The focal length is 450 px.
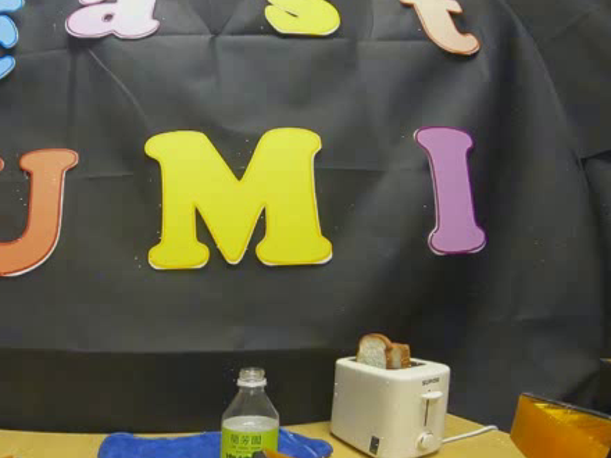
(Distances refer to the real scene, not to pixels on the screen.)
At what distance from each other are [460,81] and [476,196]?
336 millimetres

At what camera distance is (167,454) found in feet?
1.813

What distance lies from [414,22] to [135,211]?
0.912 metres

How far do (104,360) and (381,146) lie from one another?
28.59 inches

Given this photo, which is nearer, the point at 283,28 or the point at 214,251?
the point at 214,251

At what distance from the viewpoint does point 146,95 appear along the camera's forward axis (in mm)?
865

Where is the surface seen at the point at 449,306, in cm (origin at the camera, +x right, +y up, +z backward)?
(30.1, -16.0, -86.1)

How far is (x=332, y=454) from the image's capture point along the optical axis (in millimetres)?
620

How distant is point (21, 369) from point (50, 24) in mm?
950

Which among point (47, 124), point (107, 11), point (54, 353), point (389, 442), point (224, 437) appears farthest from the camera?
point (107, 11)

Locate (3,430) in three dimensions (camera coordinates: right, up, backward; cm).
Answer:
(-53.0, -43.0, -59.6)

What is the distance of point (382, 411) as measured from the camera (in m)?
0.589

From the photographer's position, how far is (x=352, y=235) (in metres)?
0.855

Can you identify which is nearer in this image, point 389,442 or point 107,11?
point 389,442

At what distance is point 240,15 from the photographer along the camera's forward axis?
973mm

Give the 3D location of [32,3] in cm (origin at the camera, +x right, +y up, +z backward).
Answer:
(-64.0, 73.3, -89.3)

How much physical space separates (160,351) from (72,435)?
0.830 ft

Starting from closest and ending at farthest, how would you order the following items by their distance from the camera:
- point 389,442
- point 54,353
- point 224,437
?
1. point 224,437
2. point 389,442
3. point 54,353

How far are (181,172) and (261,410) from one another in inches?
22.59

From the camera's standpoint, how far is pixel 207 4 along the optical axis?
0.974 m

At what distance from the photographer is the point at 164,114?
85.8 centimetres

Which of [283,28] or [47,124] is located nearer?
[47,124]

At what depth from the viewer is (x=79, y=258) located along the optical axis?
0.736 meters
